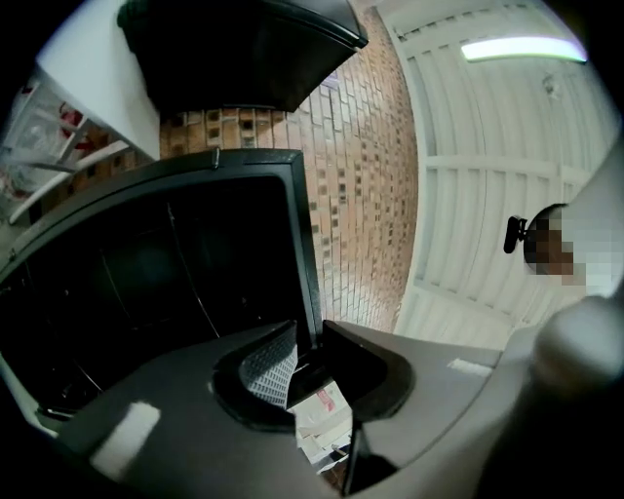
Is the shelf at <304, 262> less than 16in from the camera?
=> yes
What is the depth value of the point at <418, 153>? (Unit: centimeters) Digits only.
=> 106.5
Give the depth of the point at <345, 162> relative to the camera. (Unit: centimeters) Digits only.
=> 66.9
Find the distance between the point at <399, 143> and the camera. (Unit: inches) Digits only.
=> 34.4
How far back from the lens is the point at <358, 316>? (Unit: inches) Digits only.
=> 42.8
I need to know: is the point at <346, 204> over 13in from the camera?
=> yes
